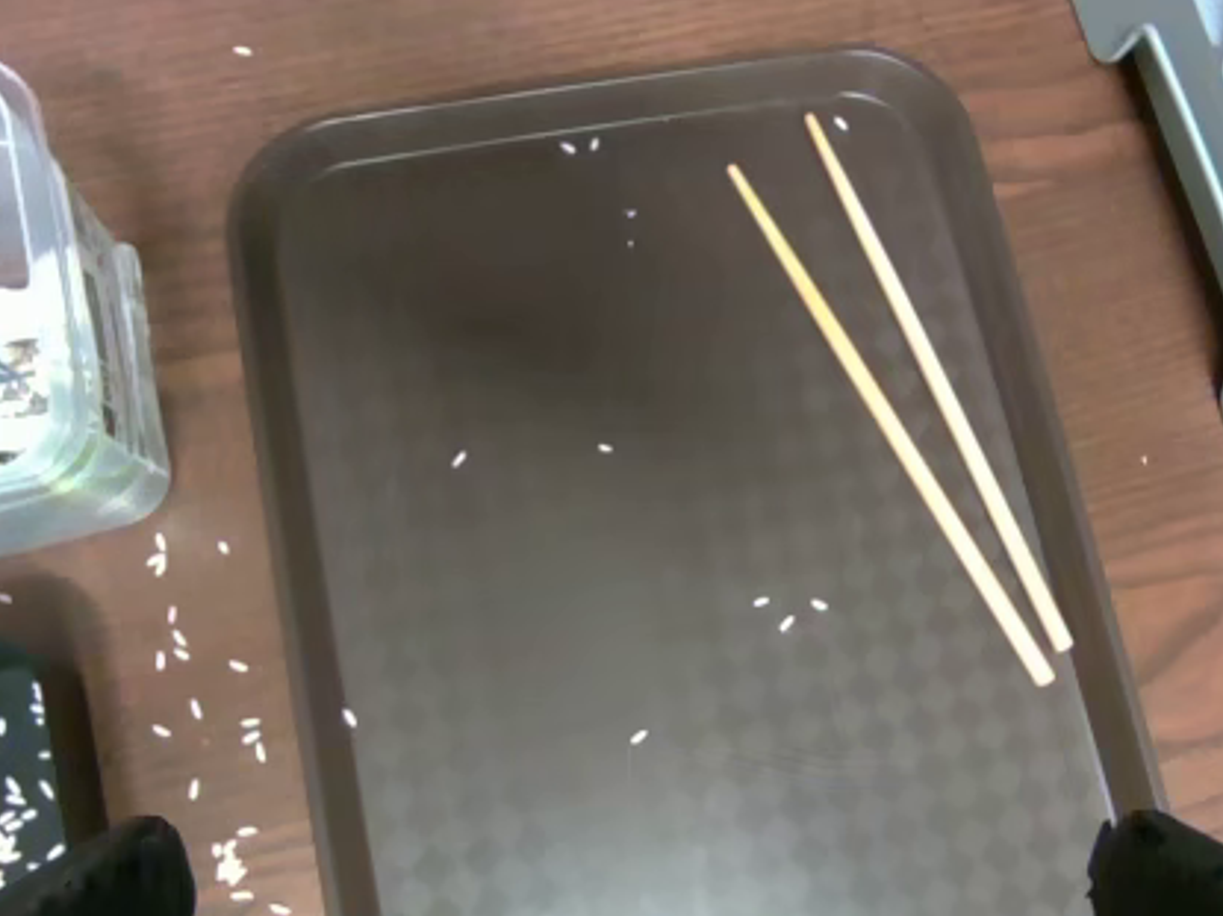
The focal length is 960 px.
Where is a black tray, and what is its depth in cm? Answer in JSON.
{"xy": [617, 890], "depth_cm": 34.1}
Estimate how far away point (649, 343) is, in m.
0.38
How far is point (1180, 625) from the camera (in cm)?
38.2
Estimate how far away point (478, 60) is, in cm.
39.7
